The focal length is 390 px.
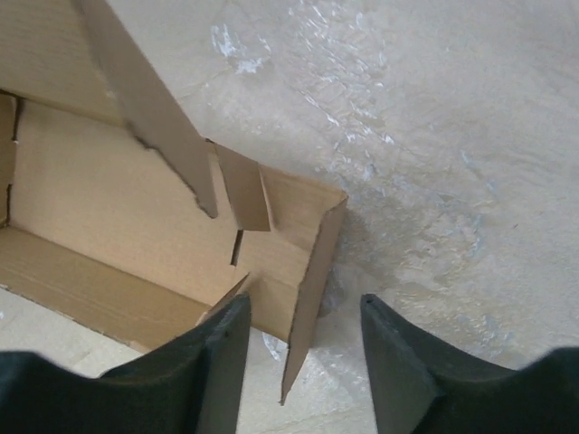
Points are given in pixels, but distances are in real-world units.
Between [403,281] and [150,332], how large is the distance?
0.131 meters

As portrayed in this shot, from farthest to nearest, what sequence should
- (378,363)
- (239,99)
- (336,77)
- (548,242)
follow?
(239,99), (336,77), (548,242), (378,363)

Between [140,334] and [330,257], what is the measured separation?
0.104m

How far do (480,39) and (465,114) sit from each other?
3.8 cm

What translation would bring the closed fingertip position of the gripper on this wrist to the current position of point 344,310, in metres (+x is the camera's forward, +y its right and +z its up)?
(0.059, 0.023, -0.012)

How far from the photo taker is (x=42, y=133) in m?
0.260

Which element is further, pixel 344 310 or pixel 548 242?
pixel 344 310

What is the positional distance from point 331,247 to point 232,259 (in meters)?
0.060

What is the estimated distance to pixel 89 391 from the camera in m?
0.044

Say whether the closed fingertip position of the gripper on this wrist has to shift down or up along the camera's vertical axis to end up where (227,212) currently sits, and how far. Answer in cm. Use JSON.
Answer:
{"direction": "up", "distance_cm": 4.0}

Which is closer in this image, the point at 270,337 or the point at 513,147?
the point at 513,147

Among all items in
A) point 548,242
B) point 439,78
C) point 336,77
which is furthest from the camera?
point 336,77

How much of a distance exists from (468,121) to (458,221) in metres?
0.049

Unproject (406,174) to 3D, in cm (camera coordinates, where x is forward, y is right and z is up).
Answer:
(19.7, 6.0, 2.1)

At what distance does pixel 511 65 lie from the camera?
0.182 metres

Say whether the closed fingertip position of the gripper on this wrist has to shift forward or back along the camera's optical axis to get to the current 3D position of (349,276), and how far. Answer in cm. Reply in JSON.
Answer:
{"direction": "forward", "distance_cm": 5.9}

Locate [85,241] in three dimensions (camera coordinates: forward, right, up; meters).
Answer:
(0.259, -0.131, -0.016)

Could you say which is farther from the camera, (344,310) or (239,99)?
(239,99)

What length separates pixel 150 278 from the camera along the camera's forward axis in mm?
243

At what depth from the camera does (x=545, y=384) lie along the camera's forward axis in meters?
0.036

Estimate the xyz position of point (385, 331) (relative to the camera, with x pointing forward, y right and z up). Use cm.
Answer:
(9.8, 2.5, -2.9)

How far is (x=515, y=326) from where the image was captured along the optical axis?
173 mm

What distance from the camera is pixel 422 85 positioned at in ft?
0.647

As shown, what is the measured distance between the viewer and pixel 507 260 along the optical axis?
177 millimetres

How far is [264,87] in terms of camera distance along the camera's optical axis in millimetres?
232

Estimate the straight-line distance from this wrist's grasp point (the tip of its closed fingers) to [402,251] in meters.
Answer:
0.074

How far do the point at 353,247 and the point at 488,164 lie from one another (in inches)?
3.06
